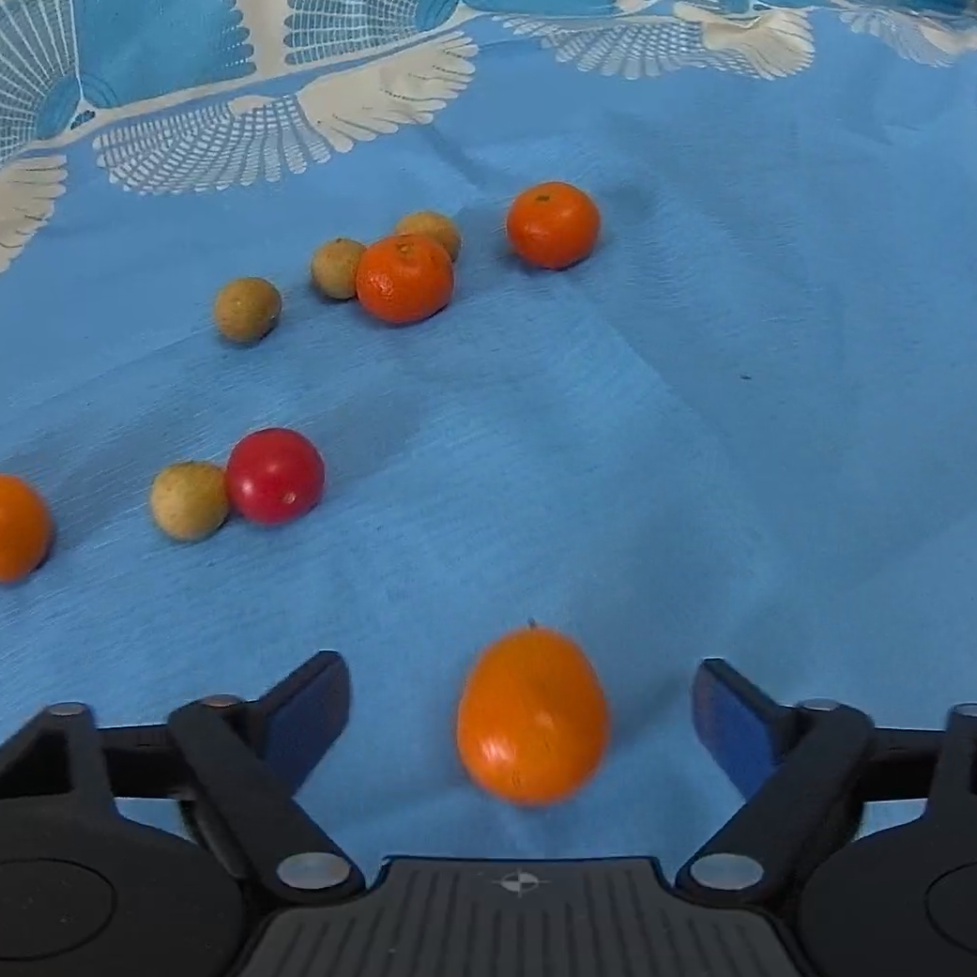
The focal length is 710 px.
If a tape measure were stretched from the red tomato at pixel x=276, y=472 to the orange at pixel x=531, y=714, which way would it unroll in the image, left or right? Right
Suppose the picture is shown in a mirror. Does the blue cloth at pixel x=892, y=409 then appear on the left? Yes
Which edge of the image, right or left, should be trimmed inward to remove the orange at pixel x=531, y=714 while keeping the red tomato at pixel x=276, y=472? Right
